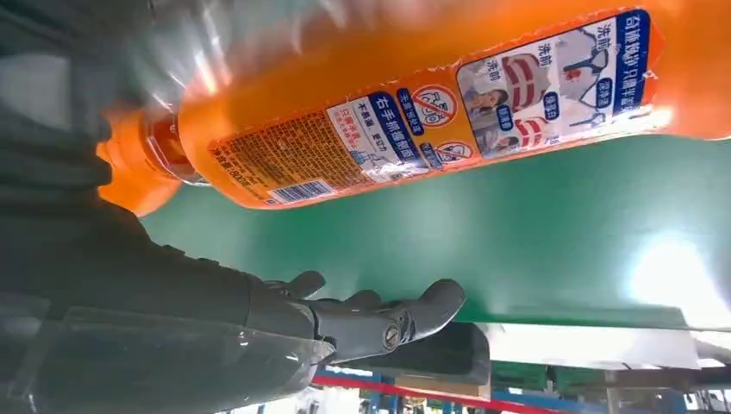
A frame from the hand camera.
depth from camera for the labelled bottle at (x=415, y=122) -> It's 5.0 in away.
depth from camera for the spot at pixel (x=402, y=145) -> It's 5.3 in away.
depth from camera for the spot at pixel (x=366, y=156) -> It's 5.6 in away.
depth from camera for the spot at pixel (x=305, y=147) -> It's 5.6 in away.
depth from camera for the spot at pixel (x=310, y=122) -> It's 5.3 in away.
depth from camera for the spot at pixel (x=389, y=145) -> It's 5.4 in away.
